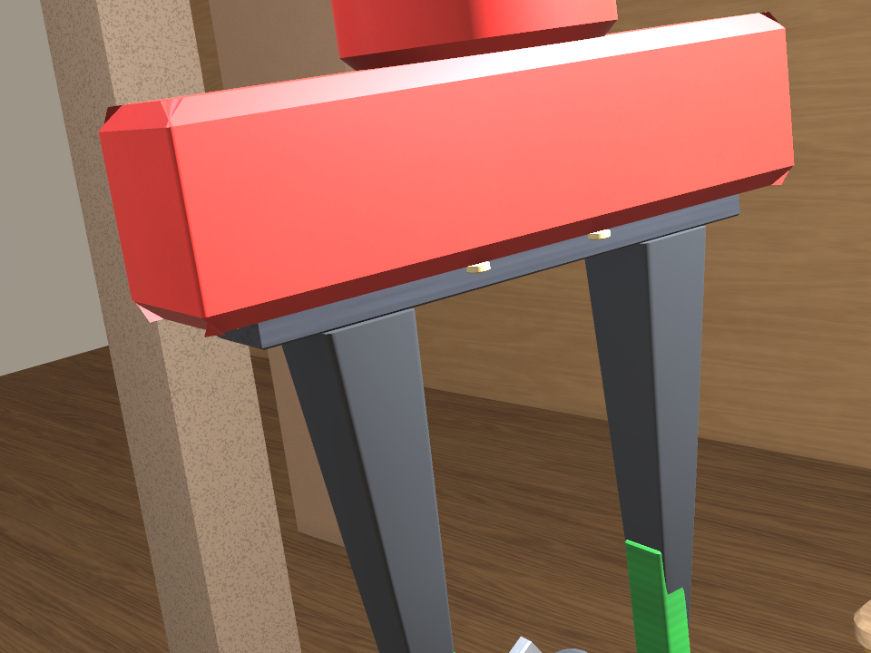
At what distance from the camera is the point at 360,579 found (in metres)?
0.257

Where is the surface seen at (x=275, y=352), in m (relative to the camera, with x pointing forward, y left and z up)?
(2.732, 0.368, -0.059)

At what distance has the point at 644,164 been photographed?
263 mm

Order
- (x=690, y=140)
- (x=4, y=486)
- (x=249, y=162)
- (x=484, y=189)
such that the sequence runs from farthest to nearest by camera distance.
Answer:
(x=4, y=486) → (x=690, y=140) → (x=484, y=189) → (x=249, y=162)

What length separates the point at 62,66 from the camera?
5.607 feet

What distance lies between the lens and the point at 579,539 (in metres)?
2.603

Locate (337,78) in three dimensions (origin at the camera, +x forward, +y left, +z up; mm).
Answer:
(220, 18, 46)

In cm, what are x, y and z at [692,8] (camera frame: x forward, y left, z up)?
(282.9, -61.2, 75.7)

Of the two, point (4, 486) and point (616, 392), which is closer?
point (616, 392)

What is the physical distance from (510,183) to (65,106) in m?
1.615

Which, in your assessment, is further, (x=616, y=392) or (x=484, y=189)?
(x=616, y=392)

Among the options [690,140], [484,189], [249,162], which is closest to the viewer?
[249,162]

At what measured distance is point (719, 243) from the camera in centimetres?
293.8

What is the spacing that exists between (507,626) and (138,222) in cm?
212.8

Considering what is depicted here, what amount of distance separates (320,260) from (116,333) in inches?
64.55

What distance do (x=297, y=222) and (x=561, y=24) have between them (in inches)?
2.54

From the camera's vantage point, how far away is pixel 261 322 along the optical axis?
220 mm

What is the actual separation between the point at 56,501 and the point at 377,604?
10.737 ft

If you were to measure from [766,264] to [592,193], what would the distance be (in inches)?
106.57

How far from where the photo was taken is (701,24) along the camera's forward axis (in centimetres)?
27.4

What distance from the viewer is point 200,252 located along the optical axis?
0.204 meters

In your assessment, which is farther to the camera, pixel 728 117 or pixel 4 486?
pixel 4 486

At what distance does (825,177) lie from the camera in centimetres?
267.7
